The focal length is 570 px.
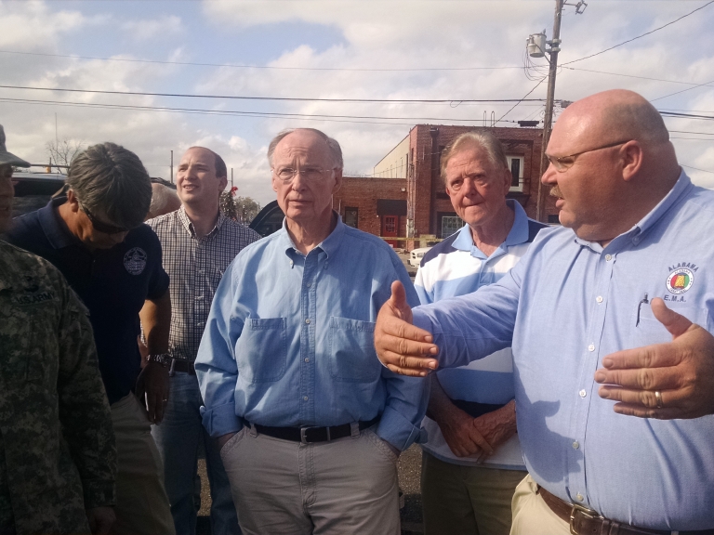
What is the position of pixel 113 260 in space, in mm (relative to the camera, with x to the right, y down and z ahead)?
(-1158, -33, 2754)

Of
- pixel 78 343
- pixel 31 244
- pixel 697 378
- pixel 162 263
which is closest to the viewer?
pixel 697 378

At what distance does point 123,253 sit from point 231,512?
5.31 feet

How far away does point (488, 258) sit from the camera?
8.79 ft

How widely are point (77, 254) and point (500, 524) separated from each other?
223 cm

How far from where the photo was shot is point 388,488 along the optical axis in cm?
238

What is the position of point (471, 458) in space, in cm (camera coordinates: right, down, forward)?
(50, 84, 249)

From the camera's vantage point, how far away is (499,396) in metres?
2.44

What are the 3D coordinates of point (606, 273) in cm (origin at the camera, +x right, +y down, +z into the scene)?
(80, 2, 181)

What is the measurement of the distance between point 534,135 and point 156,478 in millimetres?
35084

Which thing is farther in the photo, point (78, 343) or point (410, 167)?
point (410, 167)

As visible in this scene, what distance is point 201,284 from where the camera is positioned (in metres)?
3.55

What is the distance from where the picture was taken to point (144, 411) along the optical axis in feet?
9.71

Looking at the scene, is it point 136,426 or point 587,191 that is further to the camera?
point 136,426

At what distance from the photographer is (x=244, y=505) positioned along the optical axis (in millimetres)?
2439

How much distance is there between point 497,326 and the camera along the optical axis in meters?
2.14

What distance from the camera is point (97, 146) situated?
2606 mm

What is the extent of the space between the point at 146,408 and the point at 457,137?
2.25m

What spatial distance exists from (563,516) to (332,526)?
3.17 feet

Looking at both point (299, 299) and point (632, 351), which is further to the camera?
point (299, 299)

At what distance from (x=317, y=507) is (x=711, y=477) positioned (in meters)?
1.46

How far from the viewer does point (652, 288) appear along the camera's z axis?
5.54 ft

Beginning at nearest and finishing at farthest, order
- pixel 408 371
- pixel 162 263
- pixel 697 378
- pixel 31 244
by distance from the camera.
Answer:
1. pixel 697 378
2. pixel 408 371
3. pixel 31 244
4. pixel 162 263
